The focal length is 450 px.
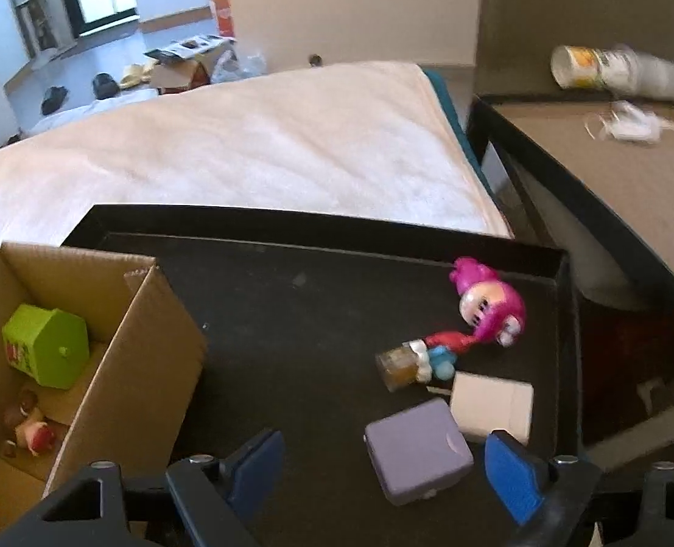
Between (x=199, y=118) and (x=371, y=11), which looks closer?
(x=199, y=118)

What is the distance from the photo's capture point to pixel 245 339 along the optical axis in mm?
301

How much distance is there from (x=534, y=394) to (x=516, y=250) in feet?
0.331

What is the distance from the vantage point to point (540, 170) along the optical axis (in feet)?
1.352

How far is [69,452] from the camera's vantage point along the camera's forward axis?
0.157 meters

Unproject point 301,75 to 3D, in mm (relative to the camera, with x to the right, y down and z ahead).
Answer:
(-51, -262, 559)

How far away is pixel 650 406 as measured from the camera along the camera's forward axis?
1.558 feet

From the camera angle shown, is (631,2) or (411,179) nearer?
(411,179)

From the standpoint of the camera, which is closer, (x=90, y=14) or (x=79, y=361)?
(x=79, y=361)

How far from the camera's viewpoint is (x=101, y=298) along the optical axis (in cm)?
26.2

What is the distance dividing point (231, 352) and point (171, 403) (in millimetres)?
71

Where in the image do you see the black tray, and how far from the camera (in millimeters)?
(272, 292), 325 millimeters

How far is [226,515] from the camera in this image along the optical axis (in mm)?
67

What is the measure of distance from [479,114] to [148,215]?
370mm

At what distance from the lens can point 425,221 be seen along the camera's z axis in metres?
0.353

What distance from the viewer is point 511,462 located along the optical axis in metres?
0.095

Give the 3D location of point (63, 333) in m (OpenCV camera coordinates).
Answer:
(-0.187, 0.035, 0.267)

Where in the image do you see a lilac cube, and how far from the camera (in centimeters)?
(419, 459), 19.6 centimeters

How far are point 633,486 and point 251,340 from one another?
0.854 feet
